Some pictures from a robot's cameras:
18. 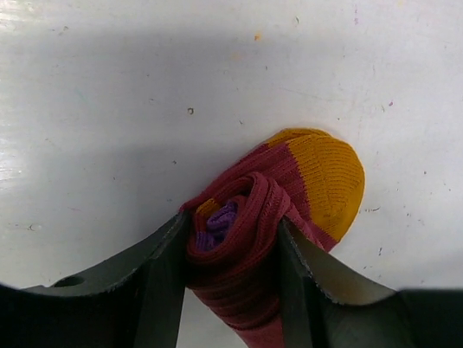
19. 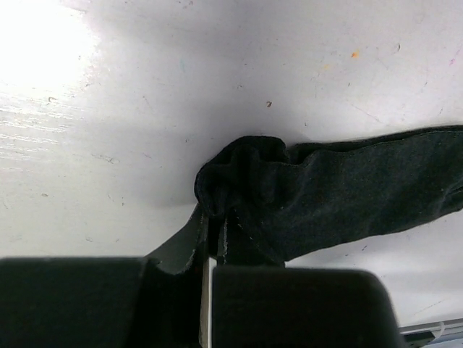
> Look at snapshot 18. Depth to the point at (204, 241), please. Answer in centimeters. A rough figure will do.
The depth is 14 cm.
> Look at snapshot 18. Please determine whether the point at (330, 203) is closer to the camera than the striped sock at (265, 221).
no
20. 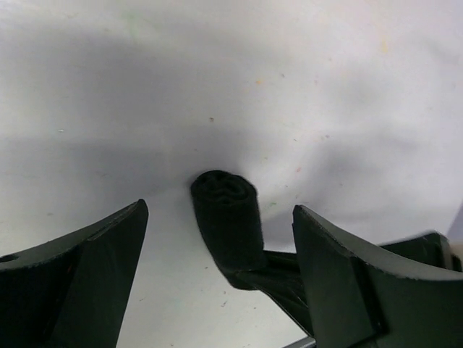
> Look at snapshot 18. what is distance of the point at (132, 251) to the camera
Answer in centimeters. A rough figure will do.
About 10 cm.
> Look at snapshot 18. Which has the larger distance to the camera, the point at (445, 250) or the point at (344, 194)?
Probably the point at (445, 250).
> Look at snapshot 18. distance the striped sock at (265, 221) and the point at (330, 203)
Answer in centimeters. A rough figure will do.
About 5 cm apart.
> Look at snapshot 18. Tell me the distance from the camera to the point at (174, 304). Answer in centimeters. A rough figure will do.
I'd say 11 cm.
